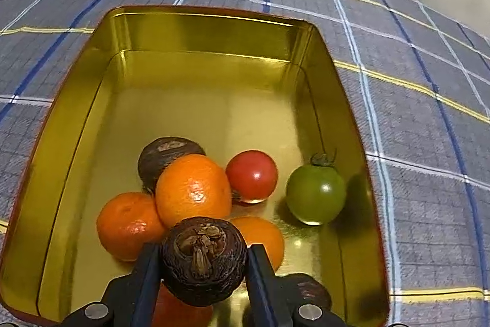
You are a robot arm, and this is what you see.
How much jaw opening does the dark brown wrinkly fruit at (204, 249) require (cm)? A rough figure will do.
=> approx. 3 centimetres
Judging from the image, how far is the dark brown wrinkly fruit at (204, 249) from the red tomato at (252, 172) (cm)? A rough figure will do.
=> approx. 8 centimetres
Tell me the distance from the viewpoint to the red tomato at (252, 172). I need it in cm. A rough figure will do.
=> approx. 17 centimetres
Which object, the dark brown wrinkly fruit at (204, 249) or the green tomato at (316, 187), has more distance to the camera?
=> the green tomato
